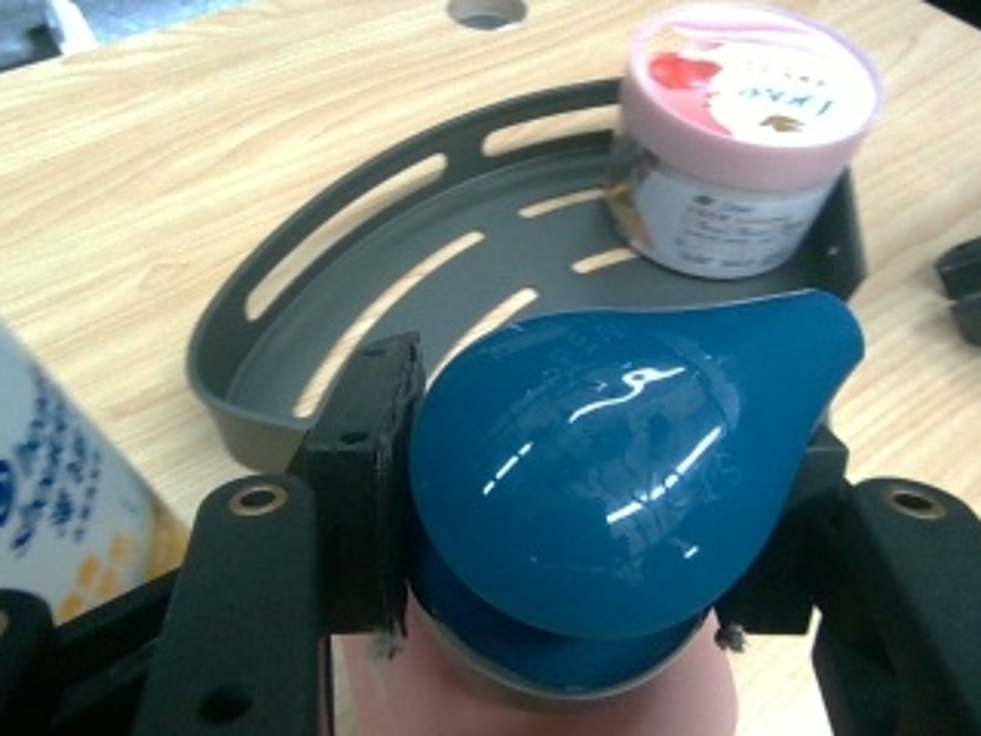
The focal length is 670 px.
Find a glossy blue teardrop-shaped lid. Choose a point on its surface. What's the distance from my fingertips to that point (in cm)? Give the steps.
Where the fingertips would meet: pixel (545, 406), depth ~ 11.2 cm
Glossy blue teardrop-shaped lid: pixel (617, 461), depth ~ 7.2 cm
Forward = object depth - fingertip depth = 7.2 - 11.2 = -4.0 cm
Right of the fingertips ~ 0.4 cm
Down from the fingertips ~ 0.4 cm
Distance = sqrt(forward**2 + right**2 + down**2) = sqrt((-4.0)**2 + 0.4**2 + 0.4**2) = 4.0 cm
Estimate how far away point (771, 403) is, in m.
0.078
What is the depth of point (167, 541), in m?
0.157
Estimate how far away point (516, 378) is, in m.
0.079
